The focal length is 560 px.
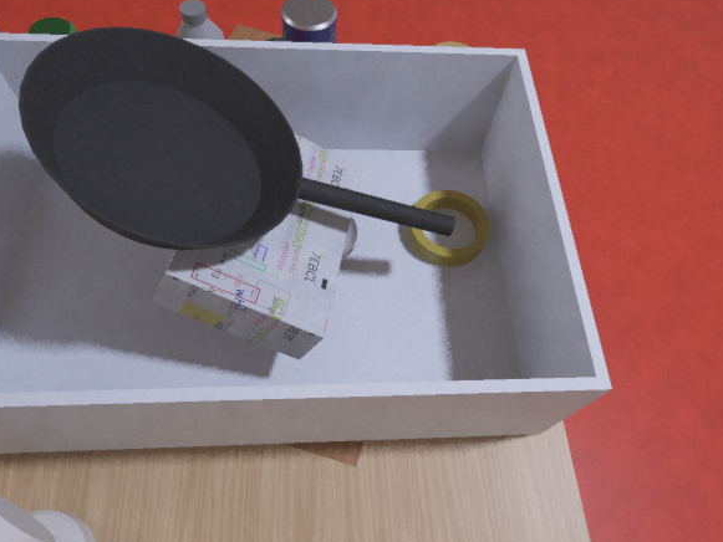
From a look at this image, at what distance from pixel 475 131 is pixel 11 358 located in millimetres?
612

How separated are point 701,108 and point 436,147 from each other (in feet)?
4.530

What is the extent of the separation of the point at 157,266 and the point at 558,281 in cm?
45.0

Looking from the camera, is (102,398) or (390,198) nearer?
(102,398)

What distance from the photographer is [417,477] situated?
1.895 ft

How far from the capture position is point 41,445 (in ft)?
1.779

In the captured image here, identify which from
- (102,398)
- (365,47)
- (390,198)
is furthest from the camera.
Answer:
(390,198)

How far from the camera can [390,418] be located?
510 millimetres

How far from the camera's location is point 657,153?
5.321 feet

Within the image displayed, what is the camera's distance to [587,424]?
1.232 metres

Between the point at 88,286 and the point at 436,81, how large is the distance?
0.470m

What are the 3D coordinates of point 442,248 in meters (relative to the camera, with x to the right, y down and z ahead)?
(0.098, -0.028, 0.679)

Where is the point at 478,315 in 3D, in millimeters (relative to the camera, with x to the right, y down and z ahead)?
(139, 53, 666)

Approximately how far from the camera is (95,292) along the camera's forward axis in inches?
25.54

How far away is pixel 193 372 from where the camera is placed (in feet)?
2.009

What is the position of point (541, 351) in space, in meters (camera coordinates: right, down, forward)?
(0.186, 0.083, 0.575)

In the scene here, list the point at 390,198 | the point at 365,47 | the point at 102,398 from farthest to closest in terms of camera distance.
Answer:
1. the point at 390,198
2. the point at 365,47
3. the point at 102,398

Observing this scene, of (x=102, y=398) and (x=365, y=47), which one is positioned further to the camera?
(x=365, y=47)

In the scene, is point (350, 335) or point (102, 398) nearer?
point (102, 398)

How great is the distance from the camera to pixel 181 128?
0.553 m

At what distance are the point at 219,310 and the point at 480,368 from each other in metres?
0.300

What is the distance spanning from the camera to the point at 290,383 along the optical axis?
2.011 feet

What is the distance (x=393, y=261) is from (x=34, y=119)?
40.1 centimetres
